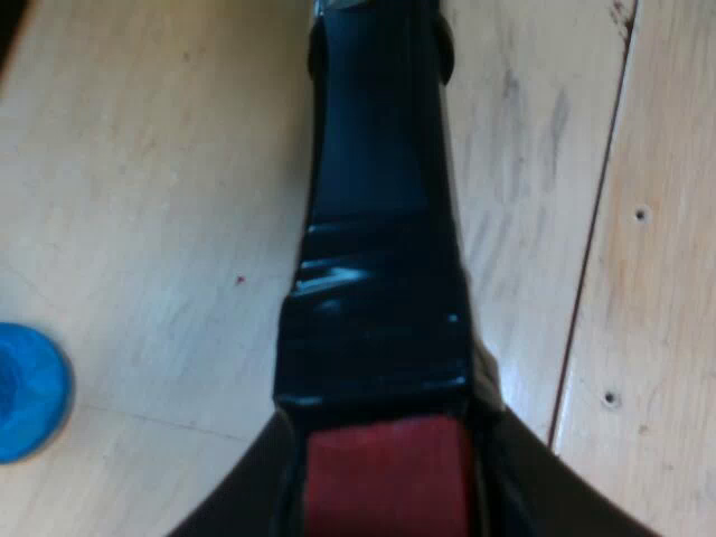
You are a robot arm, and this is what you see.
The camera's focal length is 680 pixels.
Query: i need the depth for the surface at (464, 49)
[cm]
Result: ~28.3 cm
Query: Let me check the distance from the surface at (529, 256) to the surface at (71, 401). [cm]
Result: ~17.9 cm
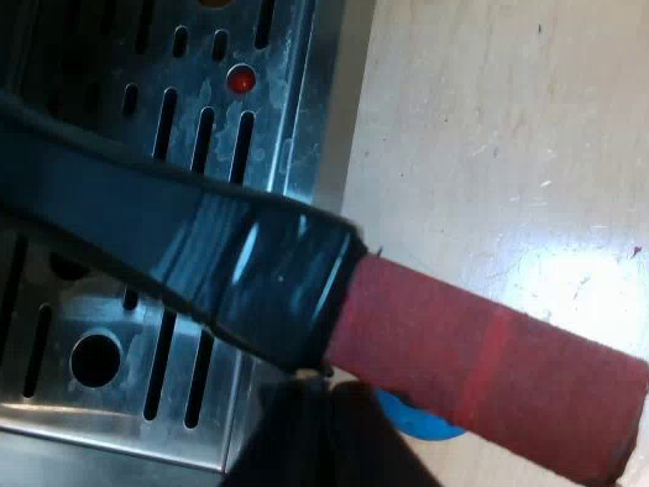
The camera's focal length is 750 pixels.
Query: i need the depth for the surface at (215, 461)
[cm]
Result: ~25.5 cm
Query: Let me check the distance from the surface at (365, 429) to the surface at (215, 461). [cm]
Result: ~17.3 cm
